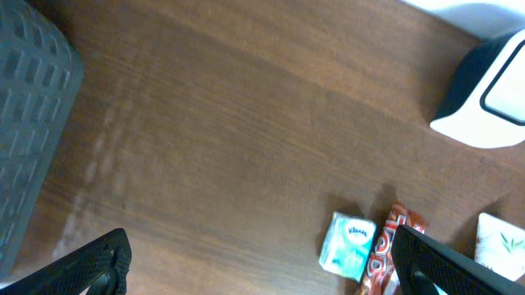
From the hand camera's perspective, the red-orange packet is offset from the gripper centerline by 9.0 in down.
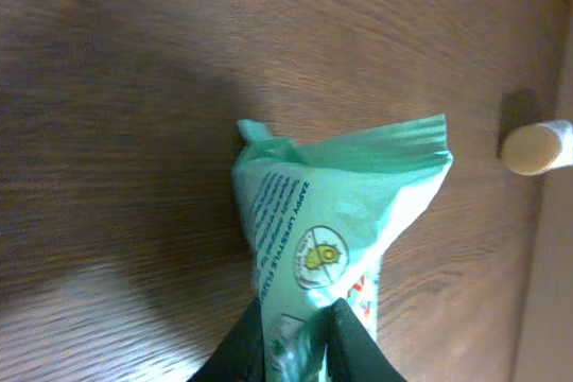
From the hand camera's perspective, the teal-and-white packet is offset from the gripper centerline by 1.4 in up.
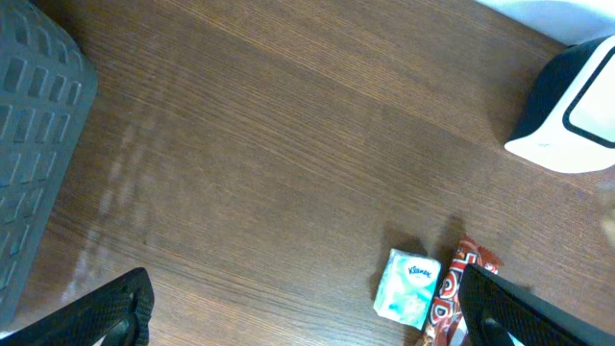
From the hand camera's perspective, the red-orange packet is offset from the gripper centerline by 8.7 in down.
